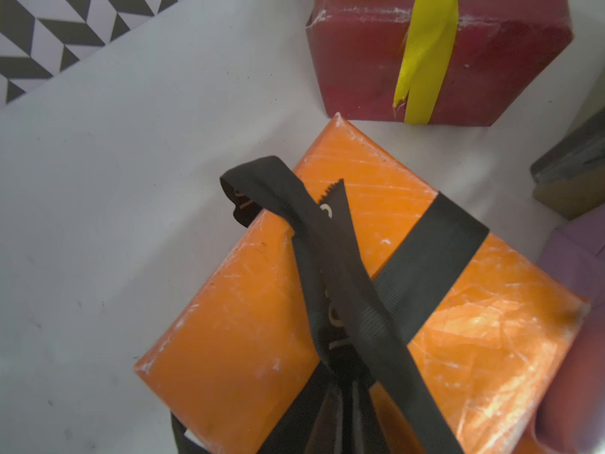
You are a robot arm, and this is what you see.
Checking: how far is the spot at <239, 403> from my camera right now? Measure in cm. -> Roughly 9.2 cm.
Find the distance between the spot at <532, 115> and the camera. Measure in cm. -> Roughly 18.9 cm.
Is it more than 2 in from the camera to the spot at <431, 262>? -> Yes.
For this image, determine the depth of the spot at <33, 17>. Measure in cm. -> Its depth is about 22.5 cm.
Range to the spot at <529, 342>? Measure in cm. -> It's about 8.4 cm away.
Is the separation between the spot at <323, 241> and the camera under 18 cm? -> Yes.
